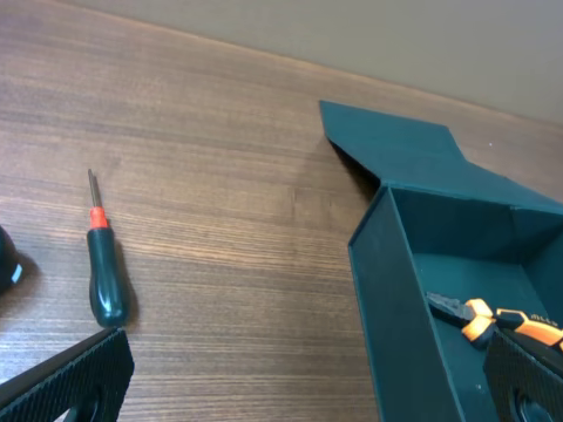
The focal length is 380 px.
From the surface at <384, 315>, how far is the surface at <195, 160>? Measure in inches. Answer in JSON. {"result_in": 8.9}
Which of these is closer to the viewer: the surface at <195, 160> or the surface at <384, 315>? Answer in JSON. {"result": "surface at <384, 315>"}
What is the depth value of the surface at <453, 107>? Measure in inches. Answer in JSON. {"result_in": 23.4}
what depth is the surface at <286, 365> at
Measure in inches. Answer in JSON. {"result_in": 10.1}
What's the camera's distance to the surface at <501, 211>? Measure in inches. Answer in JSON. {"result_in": 12.5}
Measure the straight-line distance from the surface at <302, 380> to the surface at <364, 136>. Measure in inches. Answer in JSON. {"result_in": 12.3}
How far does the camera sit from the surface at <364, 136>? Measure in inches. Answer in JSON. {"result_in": 18.5}
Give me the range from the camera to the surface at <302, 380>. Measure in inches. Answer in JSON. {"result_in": 9.9}
